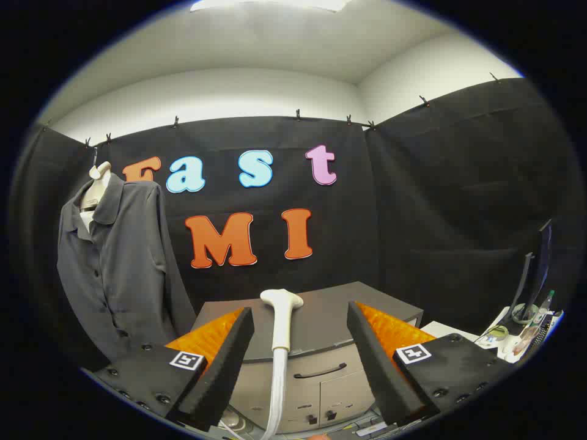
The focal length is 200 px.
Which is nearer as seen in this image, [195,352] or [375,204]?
[195,352]

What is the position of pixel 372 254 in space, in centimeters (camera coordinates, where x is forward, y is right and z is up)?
(126.3, 54.5, -27.2)

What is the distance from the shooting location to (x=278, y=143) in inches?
44.74

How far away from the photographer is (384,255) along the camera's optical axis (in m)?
1.255

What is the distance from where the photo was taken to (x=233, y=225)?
1.068 meters

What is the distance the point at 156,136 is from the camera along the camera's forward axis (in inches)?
36.61

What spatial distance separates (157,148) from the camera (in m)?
0.934

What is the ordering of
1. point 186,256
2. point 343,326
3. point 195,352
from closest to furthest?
point 195,352
point 343,326
point 186,256

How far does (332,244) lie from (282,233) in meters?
0.332

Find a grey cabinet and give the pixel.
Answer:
[317,348]

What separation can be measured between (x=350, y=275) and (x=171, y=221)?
118.3 centimetres

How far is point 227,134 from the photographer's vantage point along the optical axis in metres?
1.056

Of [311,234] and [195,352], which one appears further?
[311,234]

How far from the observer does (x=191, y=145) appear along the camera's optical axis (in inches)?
39.19

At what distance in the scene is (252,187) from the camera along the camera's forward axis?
1096mm

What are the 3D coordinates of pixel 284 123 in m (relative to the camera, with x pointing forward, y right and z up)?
(1.147, -0.062, 0.731)

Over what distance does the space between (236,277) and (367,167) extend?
1182 mm

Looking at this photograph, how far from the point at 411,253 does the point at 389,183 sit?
1.804 ft
